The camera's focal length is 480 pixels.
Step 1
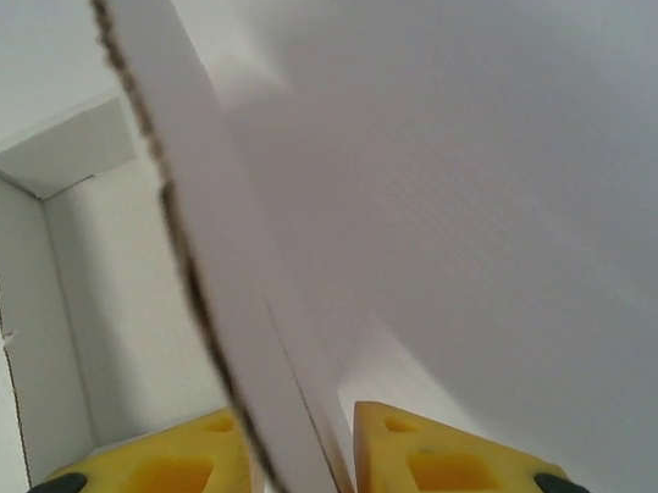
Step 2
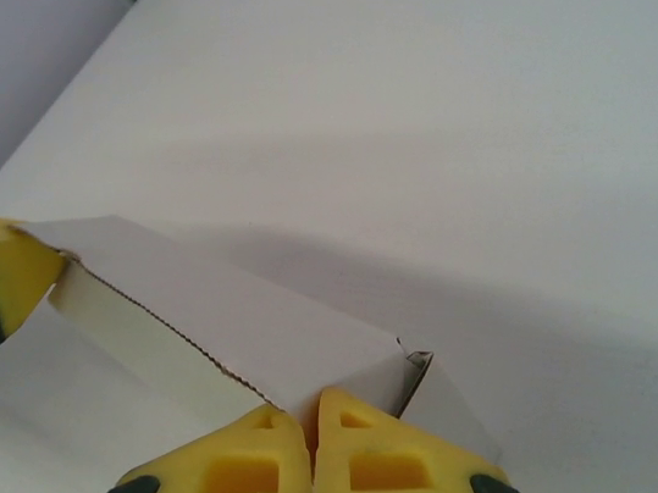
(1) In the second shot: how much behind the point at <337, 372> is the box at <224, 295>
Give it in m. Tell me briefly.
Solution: By about 0.035 m.
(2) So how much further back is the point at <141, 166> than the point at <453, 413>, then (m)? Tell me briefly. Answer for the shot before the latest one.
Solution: Roughly 0.053 m.
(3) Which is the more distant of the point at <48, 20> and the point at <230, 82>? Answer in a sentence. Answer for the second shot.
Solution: It would be the point at <48, 20>.
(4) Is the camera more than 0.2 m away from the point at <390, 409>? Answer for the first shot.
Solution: Nope
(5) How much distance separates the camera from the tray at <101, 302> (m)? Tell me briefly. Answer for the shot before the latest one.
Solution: Close to 0.218 m.
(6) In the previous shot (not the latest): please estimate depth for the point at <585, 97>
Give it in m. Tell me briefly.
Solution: About 0.212 m from the camera.
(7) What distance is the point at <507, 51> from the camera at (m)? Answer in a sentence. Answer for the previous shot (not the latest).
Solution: The point at <507, 51> sits about 0.226 m away.
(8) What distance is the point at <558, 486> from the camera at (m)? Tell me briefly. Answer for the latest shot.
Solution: 0.165 m from the camera.
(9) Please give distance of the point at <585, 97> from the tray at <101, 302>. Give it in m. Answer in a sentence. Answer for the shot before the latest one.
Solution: The distance is about 0.238 m.
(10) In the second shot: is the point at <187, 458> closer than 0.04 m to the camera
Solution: Nope
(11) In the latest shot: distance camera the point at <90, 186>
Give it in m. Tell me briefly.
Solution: 0.447 m from the camera.
